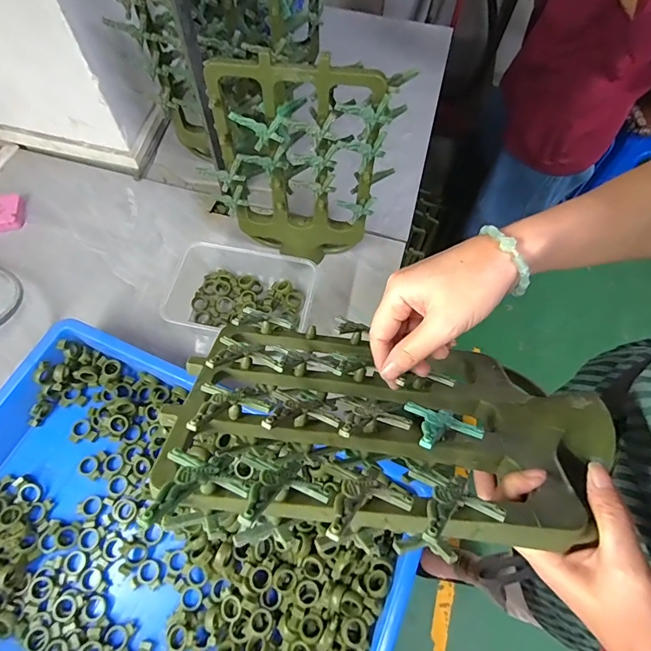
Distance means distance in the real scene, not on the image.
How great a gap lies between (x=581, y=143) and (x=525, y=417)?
2.564 feet

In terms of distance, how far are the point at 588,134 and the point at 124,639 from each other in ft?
3.71

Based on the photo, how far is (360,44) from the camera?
1072mm

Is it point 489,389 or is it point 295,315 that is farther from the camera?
point 295,315

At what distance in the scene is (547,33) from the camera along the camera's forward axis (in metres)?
0.85

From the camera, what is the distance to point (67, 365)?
1.955 ft

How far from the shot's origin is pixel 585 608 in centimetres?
26.8

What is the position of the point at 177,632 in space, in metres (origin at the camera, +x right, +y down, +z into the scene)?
(-0.169, 0.351, 0.479)

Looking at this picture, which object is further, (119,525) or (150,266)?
(150,266)

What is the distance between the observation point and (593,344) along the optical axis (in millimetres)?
1546

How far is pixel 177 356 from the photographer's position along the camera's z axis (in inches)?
25.77

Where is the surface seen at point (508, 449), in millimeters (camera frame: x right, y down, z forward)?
(138, 93, 316)

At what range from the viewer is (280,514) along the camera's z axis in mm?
266

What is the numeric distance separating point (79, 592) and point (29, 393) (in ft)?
0.86

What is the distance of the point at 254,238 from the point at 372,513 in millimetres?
561

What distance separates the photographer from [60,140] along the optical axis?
83.0cm

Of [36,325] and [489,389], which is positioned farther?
[36,325]

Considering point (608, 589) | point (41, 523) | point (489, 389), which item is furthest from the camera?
point (41, 523)

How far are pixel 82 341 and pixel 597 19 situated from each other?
3.216 feet

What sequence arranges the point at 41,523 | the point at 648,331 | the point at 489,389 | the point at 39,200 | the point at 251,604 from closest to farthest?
the point at 489,389, the point at 251,604, the point at 41,523, the point at 39,200, the point at 648,331

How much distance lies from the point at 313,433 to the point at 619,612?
220 mm

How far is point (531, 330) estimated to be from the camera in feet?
5.17

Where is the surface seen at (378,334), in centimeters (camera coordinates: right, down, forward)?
(4.2, 0.7, 32.8)
